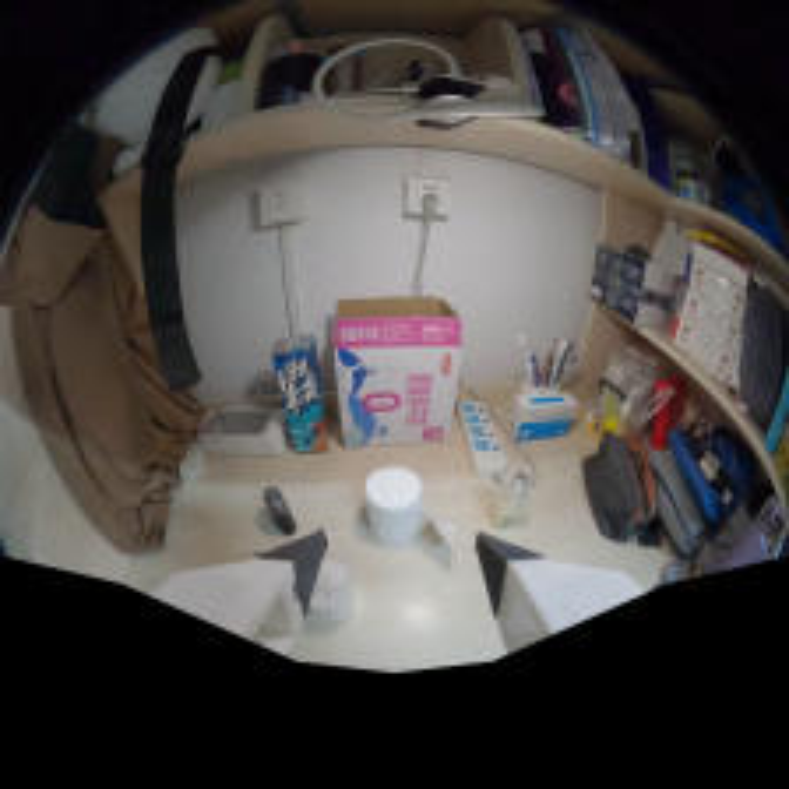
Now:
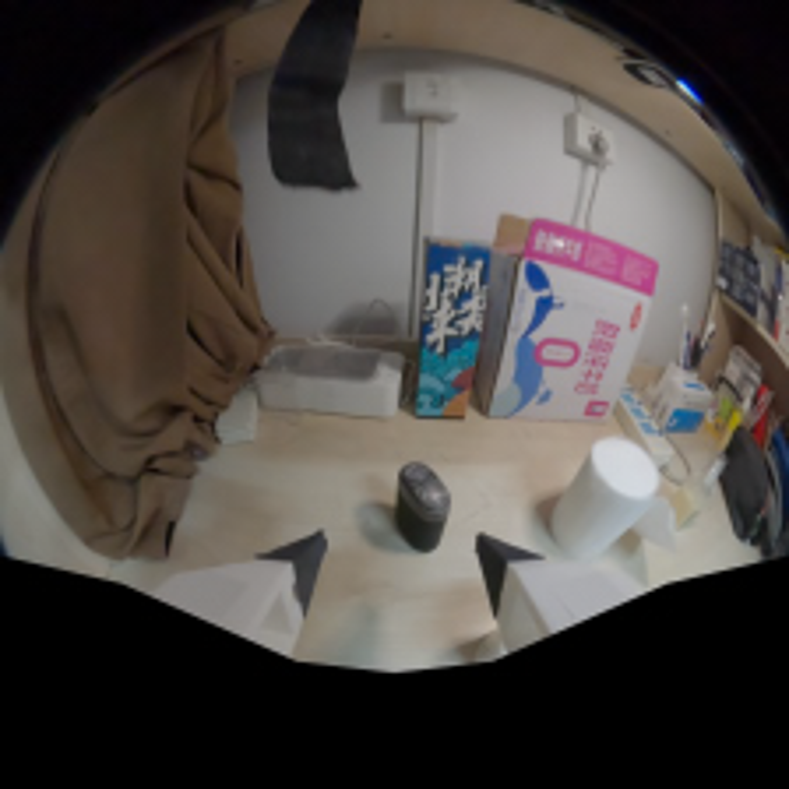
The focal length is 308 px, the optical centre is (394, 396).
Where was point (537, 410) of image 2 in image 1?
[380, 440]
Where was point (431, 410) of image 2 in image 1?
[304, 448]
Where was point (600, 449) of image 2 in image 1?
[375, 476]
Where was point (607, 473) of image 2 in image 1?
[372, 492]
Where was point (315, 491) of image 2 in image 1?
[235, 504]
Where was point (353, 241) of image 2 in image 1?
[248, 329]
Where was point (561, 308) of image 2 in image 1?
[374, 373]
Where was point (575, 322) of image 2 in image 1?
[389, 380]
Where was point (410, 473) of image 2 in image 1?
[267, 493]
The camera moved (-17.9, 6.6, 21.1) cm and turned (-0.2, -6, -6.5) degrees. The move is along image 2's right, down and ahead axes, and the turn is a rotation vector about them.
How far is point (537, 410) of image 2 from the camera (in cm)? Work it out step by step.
Match in image 1: (380, 440)
Lens distortion: too large to triangulate
Depth by eye: about 41.5 cm
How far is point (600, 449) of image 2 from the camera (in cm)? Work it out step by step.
Match in image 1: (375, 476)
Lens distortion: too large to triangulate
Depth by eye: about 23.0 cm
